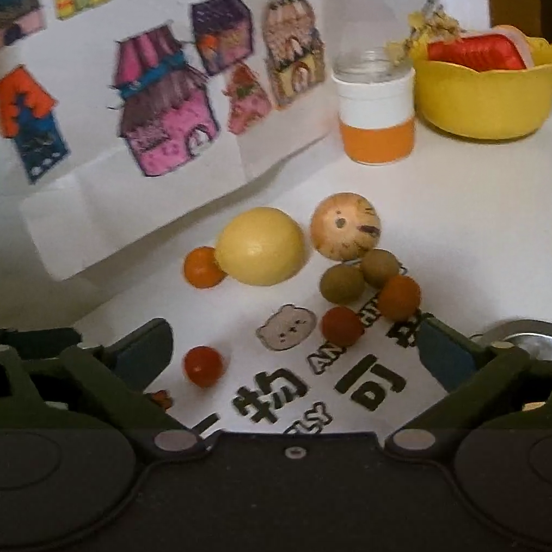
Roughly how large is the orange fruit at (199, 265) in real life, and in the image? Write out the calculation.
True size: about 3.2 cm
Edges: (193, 250), (210, 287)
Apparent size = sqrt((210 - 193)^2 + (287 - 250)^2) = 41 px
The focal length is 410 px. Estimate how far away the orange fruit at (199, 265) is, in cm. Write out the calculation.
Distance from the camera = focal length * true size / apparent size = 410 * 3.2 / 41 = 32.0 cm
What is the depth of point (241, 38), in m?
0.312
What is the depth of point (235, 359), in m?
0.254
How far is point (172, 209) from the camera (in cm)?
32.3
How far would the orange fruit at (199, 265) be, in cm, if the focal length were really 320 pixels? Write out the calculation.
Distance from the camera = focal length * true size / apparent size = 320 * 3.2 / 41 = 25.0 cm
